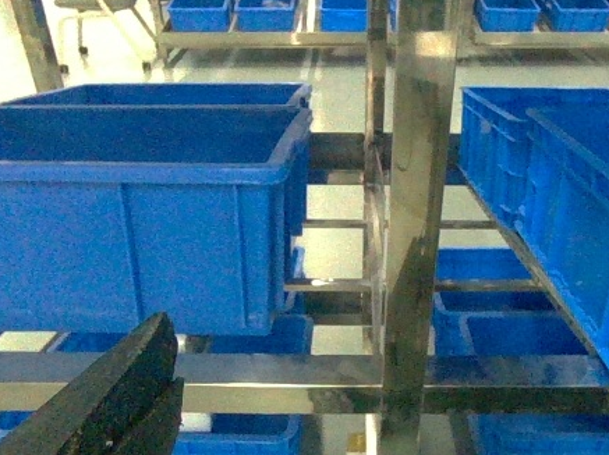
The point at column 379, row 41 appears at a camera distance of 40.2 in.
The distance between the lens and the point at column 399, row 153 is 14.5 in.
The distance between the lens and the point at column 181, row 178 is 18.6 in.
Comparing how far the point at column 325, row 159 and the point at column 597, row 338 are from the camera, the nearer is the point at column 597, row 338.
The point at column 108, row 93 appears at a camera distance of 45.0 in.
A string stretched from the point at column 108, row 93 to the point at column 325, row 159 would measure 17.6 in.
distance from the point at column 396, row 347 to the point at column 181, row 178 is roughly 8.8 in
